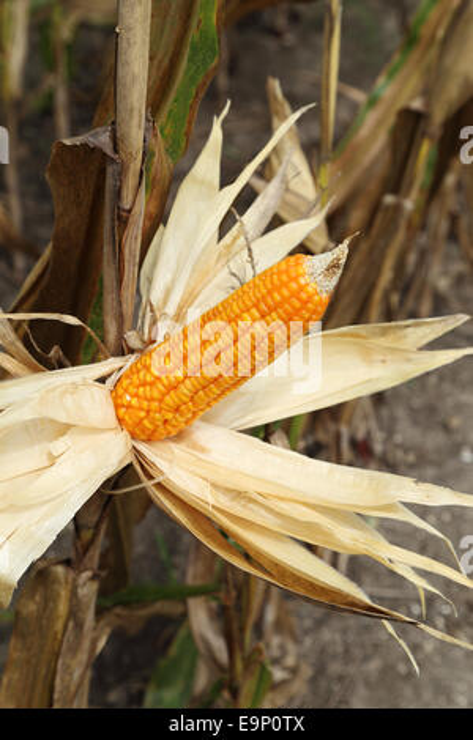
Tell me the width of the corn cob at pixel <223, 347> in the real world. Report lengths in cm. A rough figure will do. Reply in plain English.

The width across the corn cob at pixel <223, 347> works out to 4 cm.

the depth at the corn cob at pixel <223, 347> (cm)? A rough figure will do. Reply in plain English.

The camera sees the corn cob at pixel <223, 347> at a depth of 69 cm.

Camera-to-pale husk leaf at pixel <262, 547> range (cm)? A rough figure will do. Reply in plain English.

The camera depth at the pale husk leaf at pixel <262, 547> is 74 cm.

